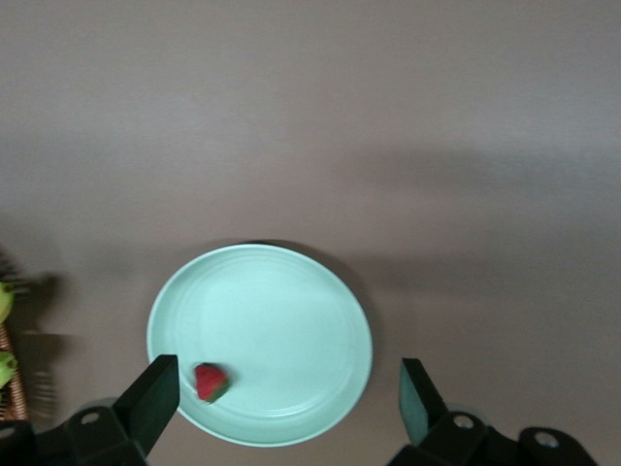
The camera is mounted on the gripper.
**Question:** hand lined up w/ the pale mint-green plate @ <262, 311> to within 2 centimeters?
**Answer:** no

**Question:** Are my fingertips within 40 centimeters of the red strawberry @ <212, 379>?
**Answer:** yes

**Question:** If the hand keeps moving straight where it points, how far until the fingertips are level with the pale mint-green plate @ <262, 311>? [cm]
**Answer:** ~17.8 centimeters

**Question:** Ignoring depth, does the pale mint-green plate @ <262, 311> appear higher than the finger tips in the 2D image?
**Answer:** yes

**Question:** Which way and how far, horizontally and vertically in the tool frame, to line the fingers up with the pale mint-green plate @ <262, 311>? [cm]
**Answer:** 3.7 centimeters left, 2.1 centimeters down

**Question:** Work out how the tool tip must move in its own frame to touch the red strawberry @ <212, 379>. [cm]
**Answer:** 8.4 centimeters left, 8.4 centimeters down, 17.5 centimeters forward

